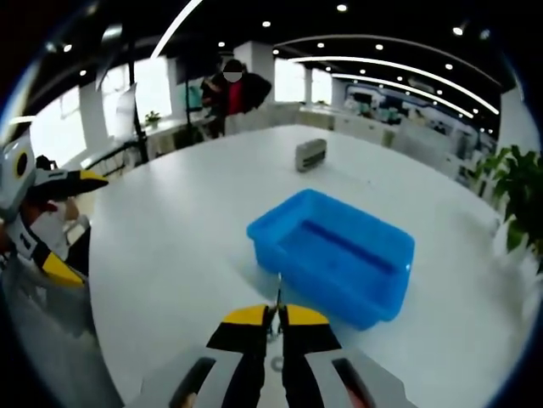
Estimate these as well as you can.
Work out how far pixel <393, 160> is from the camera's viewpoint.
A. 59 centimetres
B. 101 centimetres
A
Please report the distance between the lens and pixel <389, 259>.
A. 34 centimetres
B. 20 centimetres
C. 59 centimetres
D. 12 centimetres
B
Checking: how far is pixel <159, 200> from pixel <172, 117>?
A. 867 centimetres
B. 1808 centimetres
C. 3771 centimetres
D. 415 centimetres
D
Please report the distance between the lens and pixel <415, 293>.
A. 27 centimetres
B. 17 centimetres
B
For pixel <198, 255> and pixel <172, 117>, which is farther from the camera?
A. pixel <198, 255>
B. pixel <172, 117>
B
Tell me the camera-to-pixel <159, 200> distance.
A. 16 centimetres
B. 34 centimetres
B
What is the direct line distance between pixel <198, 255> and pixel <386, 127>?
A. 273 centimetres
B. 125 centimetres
A
